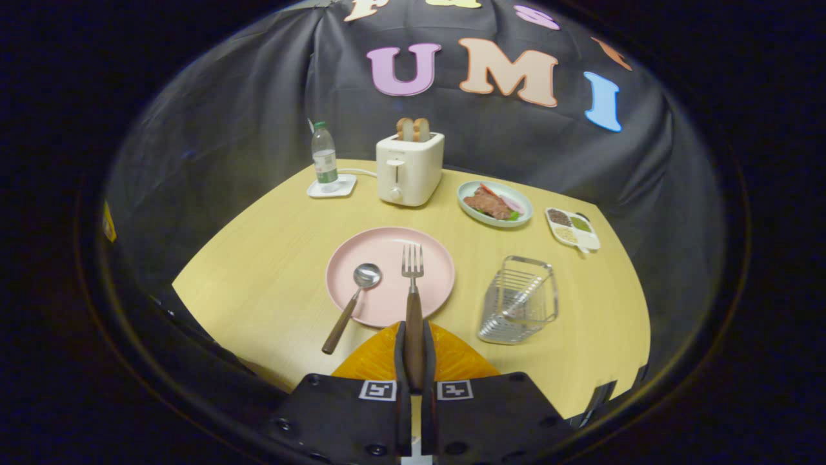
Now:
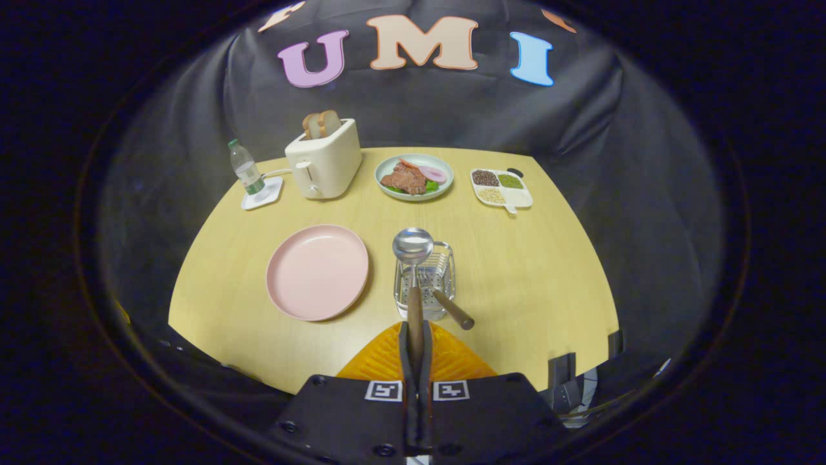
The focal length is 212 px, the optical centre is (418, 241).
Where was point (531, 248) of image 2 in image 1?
[595, 287]
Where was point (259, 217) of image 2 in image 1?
[324, 208]
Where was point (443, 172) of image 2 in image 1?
[520, 204]
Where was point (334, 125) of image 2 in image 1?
[426, 135]
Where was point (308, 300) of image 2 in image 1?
[371, 304]
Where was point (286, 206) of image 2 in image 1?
[357, 204]
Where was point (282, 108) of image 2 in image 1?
[365, 111]
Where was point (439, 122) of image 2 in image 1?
[517, 156]
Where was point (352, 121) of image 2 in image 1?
[442, 136]
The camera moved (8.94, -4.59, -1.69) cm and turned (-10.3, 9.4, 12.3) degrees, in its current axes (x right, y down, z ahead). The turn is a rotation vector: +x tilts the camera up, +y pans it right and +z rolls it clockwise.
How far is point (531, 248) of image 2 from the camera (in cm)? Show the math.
Same point in image 1: (595, 287)
Lens distortion: too large to triangulate
Estimated depth ≈ 40.4 cm
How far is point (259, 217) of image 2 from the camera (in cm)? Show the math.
Same point in image 1: (324, 208)
Lens distortion: too large to triangulate
Estimated depth ≈ 45.8 cm
